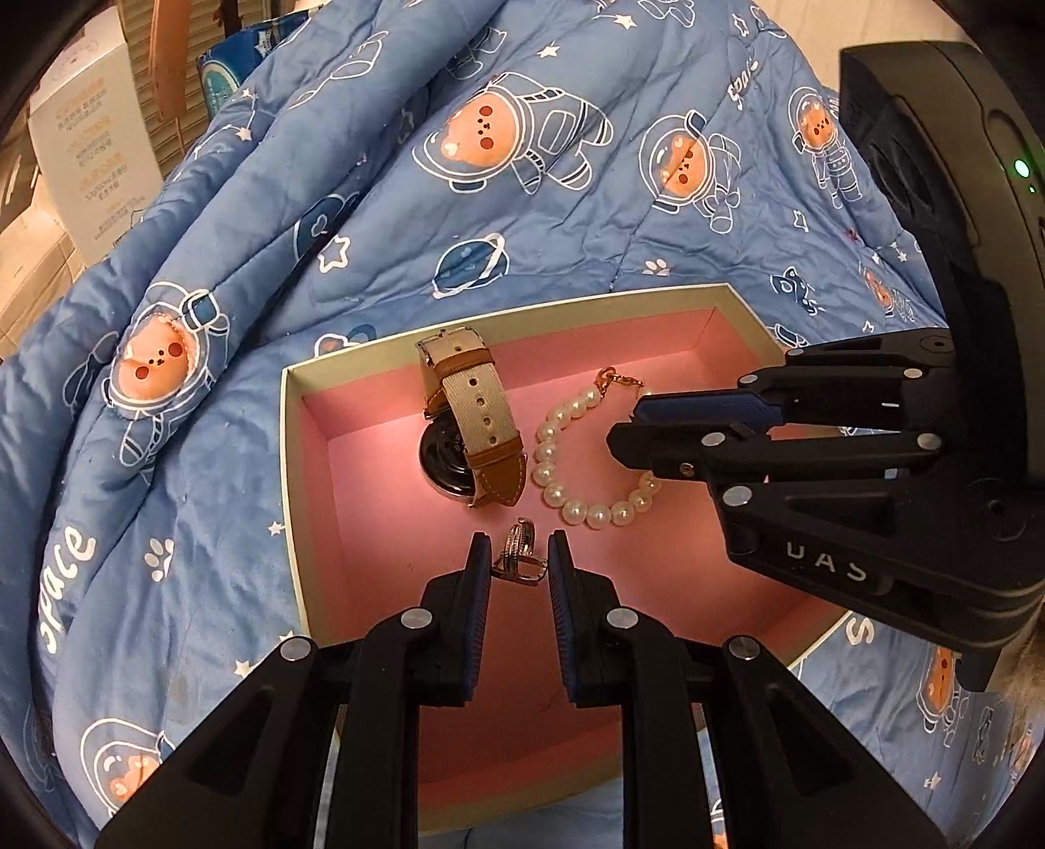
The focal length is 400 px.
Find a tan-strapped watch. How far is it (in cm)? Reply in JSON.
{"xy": [462, 381], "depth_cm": 11.3}
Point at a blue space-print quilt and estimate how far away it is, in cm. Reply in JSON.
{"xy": [415, 163], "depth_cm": 16.9}
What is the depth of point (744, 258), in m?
0.26
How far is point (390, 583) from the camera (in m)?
0.14
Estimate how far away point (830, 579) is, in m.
0.06
